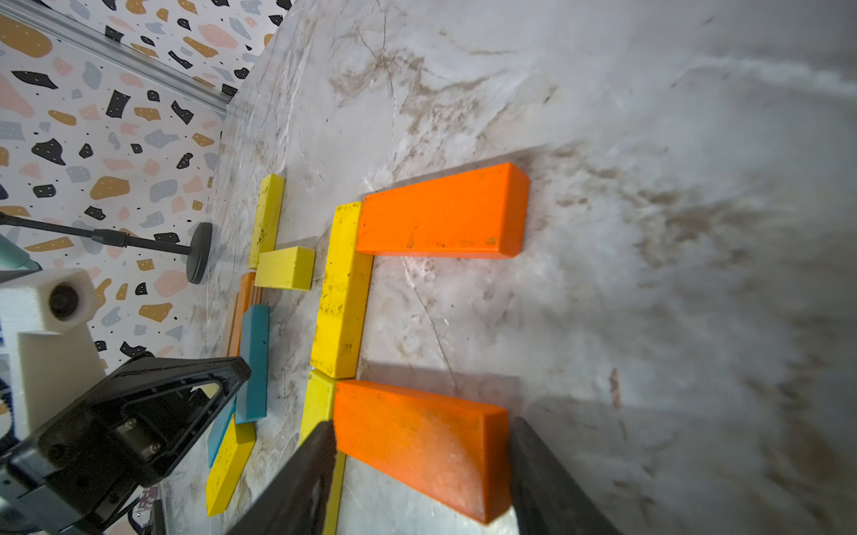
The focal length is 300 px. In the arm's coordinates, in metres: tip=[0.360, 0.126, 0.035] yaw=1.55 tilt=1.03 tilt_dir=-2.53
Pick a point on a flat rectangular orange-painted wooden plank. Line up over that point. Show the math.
Flat rectangular orange-painted wooden plank: pixel (417, 446)
Spot straight below the gripper: (439, 433)
Gap right in the image ~ -0.011 m
Gap up in the image ~ -0.005 m
Image right, in the arm's axes = (cos(yaw), sin(yaw)) = (cos(1.55), sin(1.55)) = (0.021, 1.000)
Image up, in the arm's axes = (-sin(yaw), cos(yaw)) = (-1.000, 0.021)
Move = gap right * image right + gap up * image up = -0.011 * (0.021, 1.000) + (-0.005) * (-1.000, 0.021) = (0.005, -0.011) m
New position = tip + move = (0.360, 0.126) + (0.005, -0.011) = (0.365, 0.115) m
Distance to move = sqrt(0.005**2 + (-0.011)**2) = 0.012 m
Lined up before the move (within 0.02 m)? 0.012 < 0.02, so yes
